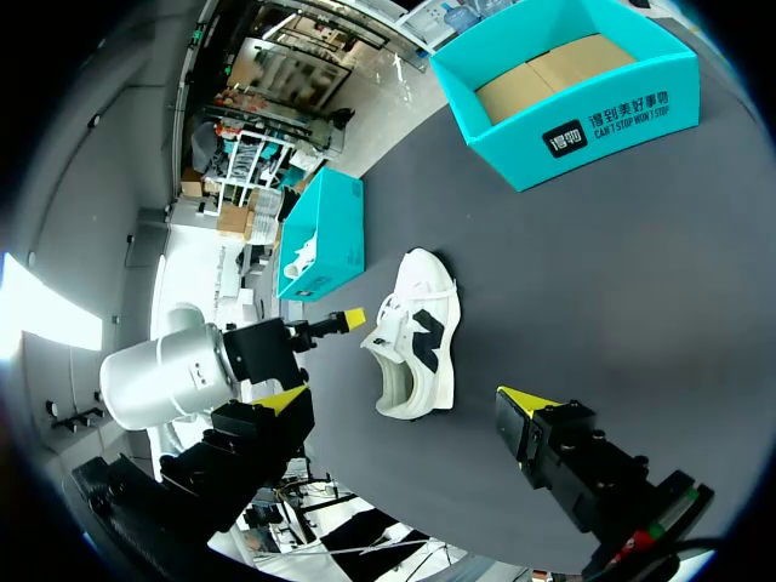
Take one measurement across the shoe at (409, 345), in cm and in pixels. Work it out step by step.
Physical size ≈ 28.8 cm
Edge pixels: (403, 420), (417, 247)
Size in the image = √((417 - 403)² + (420 - 247)²) = 174 px
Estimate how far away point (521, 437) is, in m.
0.074
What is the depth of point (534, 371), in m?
0.309
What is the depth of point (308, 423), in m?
0.103
